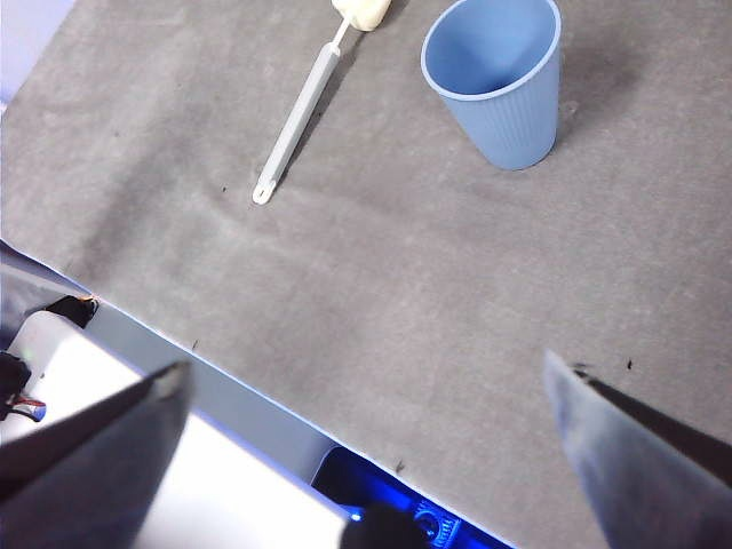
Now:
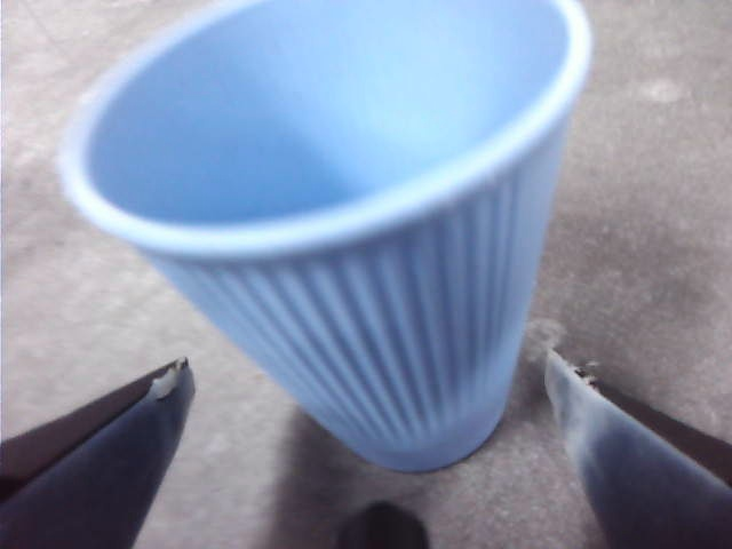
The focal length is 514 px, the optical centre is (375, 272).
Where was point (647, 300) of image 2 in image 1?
[613, 83]
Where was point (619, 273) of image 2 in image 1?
[602, 74]
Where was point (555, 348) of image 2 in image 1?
[574, 112]
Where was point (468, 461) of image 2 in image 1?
[541, 160]
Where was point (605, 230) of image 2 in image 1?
[597, 53]
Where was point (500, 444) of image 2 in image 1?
[553, 152]
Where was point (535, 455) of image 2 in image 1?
[566, 153]
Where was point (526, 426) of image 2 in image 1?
[563, 144]
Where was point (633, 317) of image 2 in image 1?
[606, 92]
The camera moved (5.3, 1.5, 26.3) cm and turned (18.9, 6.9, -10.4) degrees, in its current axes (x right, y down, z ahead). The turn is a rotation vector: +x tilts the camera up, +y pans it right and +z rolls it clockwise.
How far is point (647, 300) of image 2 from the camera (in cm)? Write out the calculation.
In image 1: (613, 83)
Lens distortion: small
Without the rotation = (613, 83) rotated by (-18.9, -6.9, 10.4) degrees = (544, 300)
Disparity in x = 544 − 647 = -103 px
Pixels from centre = 544 − 375 = 169 px
Depth = (focal length × move right − pixels from centre × move ahead) ÷ disparity = (514 × 5.3 − 169 × 26.3) ÷ (-103) = (2724.2 − 4444.7) ÷ (-103) = -1720.5 ÷ (-103) = 16.7 cm
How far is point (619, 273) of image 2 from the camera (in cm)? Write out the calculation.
In image 1: (602, 74)
Lens distortion: small
Without the rotation = (602, 74) rotated by (-18.9, -6.9, 10.4) degrees = (535, 290)
Disparity in x = 535 − 619 = -84 px
Pixels from centre = 535 − 375 = 160 px
Depth = (focal length × move right − pixels from centre × move ahead) ÷ disparity = (514 × 5.3 − 160 × 26.3) ÷ (-84) = (2724.2 − 4208) ÷ (-84) = -1483.8 ÷ (-84) = 17.7 cm
